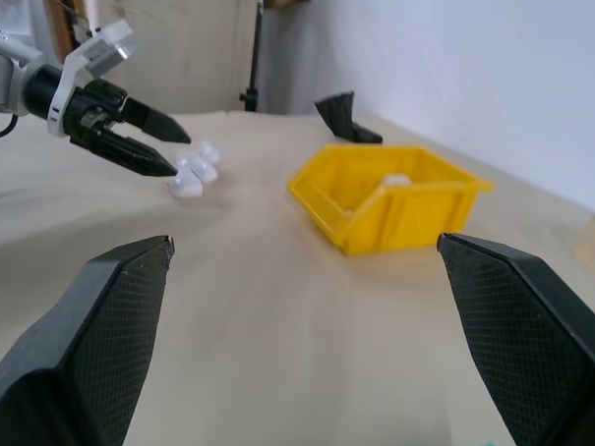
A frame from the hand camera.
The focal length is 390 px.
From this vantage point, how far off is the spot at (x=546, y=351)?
approximately 6.3 cm

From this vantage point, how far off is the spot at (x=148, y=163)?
approximately 35.4 cm

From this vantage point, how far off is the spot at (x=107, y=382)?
approximately 6.3 cm

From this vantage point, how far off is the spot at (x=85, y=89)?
approximately 34.0 cm

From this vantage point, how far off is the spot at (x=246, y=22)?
approximately 116.4 cm

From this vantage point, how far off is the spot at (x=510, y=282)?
approximately 7.2 cm

